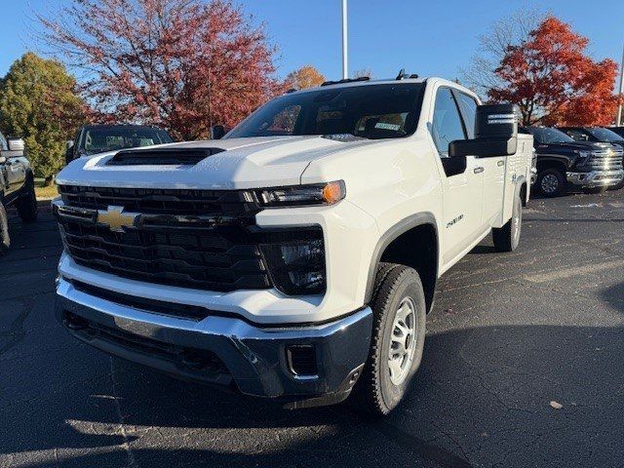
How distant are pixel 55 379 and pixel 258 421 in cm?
151

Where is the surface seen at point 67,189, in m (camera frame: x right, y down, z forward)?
(-1.36, -0.25, 2.74)

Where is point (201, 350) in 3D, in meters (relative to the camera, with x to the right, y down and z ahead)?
(-0.50, 0.52, 2.21)

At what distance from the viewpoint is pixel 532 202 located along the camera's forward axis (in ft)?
38.4

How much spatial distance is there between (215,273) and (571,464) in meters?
1.89

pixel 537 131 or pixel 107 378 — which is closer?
pixel 107 378

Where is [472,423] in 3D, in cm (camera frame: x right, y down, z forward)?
(87, 103, 267)

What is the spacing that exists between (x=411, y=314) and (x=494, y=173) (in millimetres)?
2286

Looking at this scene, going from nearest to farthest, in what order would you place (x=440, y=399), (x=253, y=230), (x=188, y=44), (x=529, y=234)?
(x=253, y=230) → (x=440, y=399) → (x=529, y=234) → (x=188, y=44)

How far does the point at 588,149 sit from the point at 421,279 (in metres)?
10.8

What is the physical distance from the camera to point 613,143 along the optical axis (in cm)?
1305

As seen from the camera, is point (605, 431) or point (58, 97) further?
point (58, 97)

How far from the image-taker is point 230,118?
41.3 feet

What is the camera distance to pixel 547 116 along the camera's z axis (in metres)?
18.6

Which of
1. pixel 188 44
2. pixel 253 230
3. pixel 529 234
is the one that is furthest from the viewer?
pixel 188 44

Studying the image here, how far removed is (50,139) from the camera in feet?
64.0

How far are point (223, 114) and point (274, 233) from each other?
10921 millimetres

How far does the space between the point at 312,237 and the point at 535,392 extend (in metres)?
1.86

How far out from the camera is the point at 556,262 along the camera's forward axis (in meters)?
5.93

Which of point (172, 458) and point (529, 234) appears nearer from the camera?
point (172, 458)

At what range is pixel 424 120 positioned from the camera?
3.29 meters

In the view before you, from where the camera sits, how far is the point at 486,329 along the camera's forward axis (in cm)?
394

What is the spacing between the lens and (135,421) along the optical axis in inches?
109
